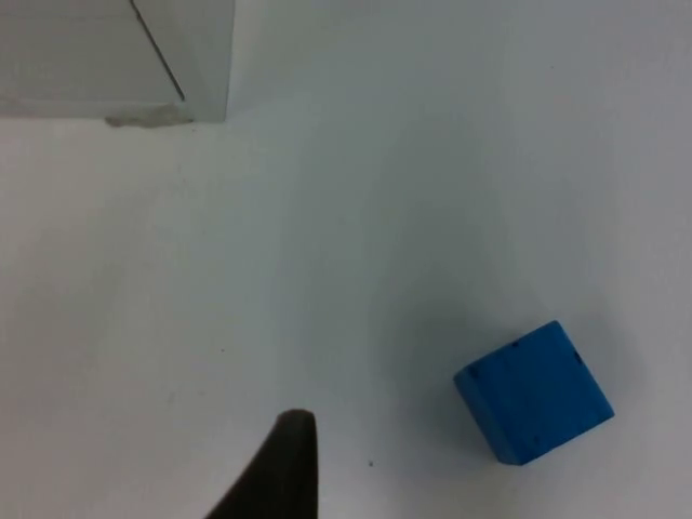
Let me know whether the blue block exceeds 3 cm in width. Yep
